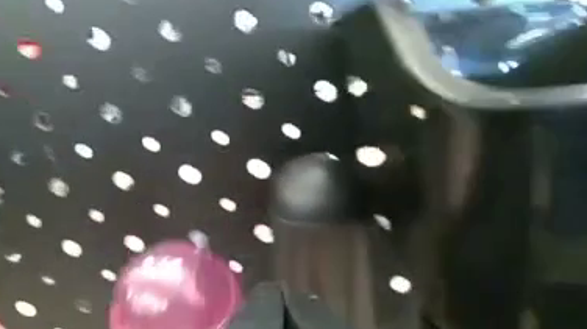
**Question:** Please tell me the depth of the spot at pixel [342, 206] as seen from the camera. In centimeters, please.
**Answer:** 12.8 cm

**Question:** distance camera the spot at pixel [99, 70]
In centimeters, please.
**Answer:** 17.0 cm

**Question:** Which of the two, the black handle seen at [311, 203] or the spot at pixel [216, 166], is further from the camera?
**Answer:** the spot at pixel [216, 166]

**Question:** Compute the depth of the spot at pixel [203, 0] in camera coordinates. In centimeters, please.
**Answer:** 16.6 cm

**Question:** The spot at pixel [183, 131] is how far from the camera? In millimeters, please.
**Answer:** 176 mm

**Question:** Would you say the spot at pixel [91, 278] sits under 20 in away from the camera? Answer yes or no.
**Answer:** yes

